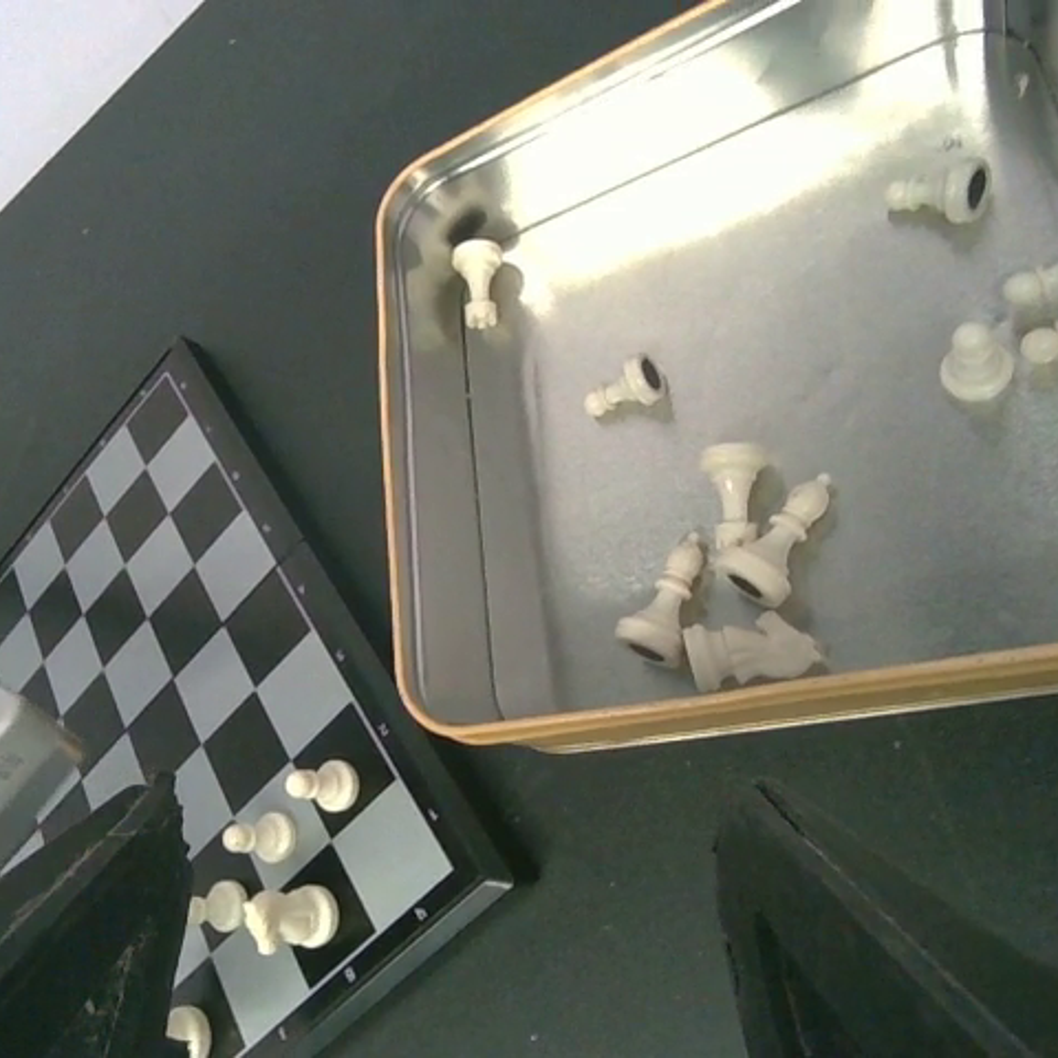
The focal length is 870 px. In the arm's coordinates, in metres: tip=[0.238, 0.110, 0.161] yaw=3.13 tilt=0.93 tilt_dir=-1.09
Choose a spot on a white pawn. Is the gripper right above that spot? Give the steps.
White pawn: at (754, 567)
Where the gripper would land: (773, 831)
Gap right in the picture ≈ 0.007 m, after correcting for the viewing angle (in raw pixels, the point is left of the landing spot)
Gap up in the picture ≈ 0.064 m
Picture right, in the arm's axes = (cos(yaw), sin(yaw)) = (cos(3.13), sin(3.13)) = (-1.000, 0.012)
Picture up, in the arm's axes = (-sin(yaw), cos(yaw)) = (-0.012, -1.000)
Move = gap right × picture right + gap up × picture up = 0.007 × (-1.000, 0.012) + 0.064 × (-0.012, -1.000) = (-0.008, -0.064) m
New position = tip + move = (0.238, 0.110) + (-0.008, -0.064) = (0.230, 0.046) m
Length of the move = √((-0.008)² + (-0.064)²) = 0.064 m
Lined up (within 0.02 m)? 0.064 ≥ 0.02, so no
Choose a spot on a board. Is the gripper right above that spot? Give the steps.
Board: at (162, 611)
Where the gripper would land: (773, 831)
Gap right in the picture ≈ -0.224 m
Gap up in the picture ≈ 0.084 m
Picture right, in the arm's axes = (cos(yaw), sin(yaw)) = (cos(3.13), sin(3.13)) = (-1.000, 0.012)
Picture up, in the arm's axes = (-sin(yaw), cos(yaw)) = (-0.012, -1.000)
Move = gap right × picture right + gap up × picture up = -0.224 × (-1.000, 0.012) + 0.084 × (-0.012, -1.000) = (0.223, -0.087) m
New position = tip + move = (0.238, 0.110) + (0.223, -0.087) = (0.461, 0.023) m
Length of the move = √(0.223² + (-0.087)²) = 0.239 m
Lined up (within 0.02 m)? 0.239 ≥ 0.02, so no
